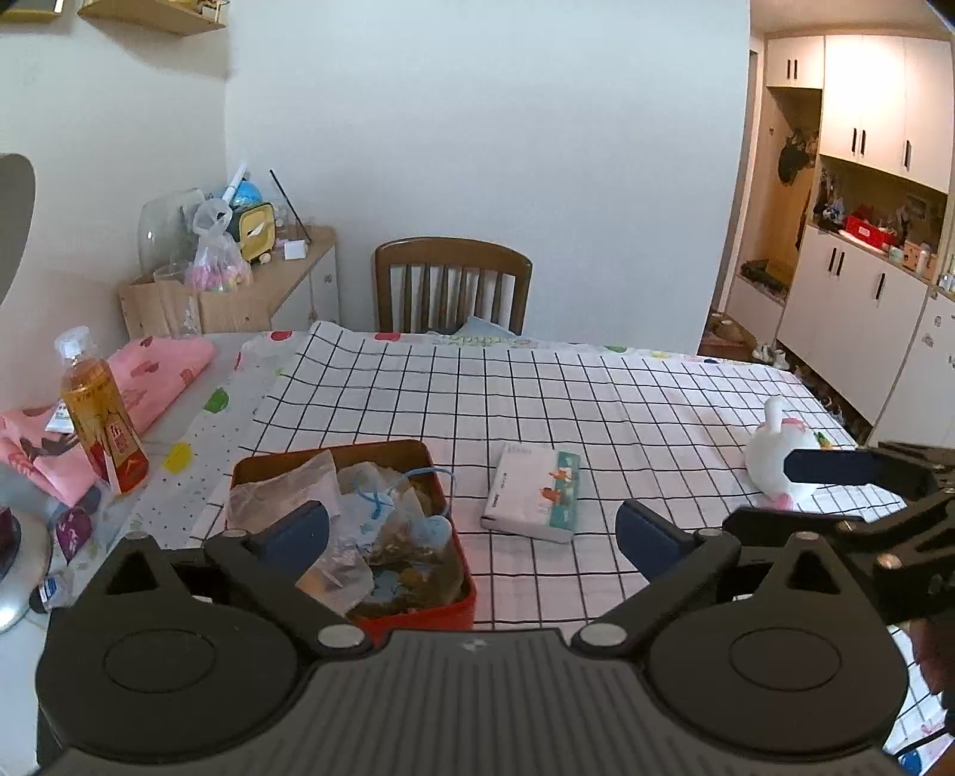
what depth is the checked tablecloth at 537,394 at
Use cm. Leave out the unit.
60.9
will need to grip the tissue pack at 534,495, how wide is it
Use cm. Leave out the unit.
8.5
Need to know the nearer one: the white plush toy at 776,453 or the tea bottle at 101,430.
tea bottle
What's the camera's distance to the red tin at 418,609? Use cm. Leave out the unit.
27.6
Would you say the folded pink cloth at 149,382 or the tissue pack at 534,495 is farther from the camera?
folded pink cloth
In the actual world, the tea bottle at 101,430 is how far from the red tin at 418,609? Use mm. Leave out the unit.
372
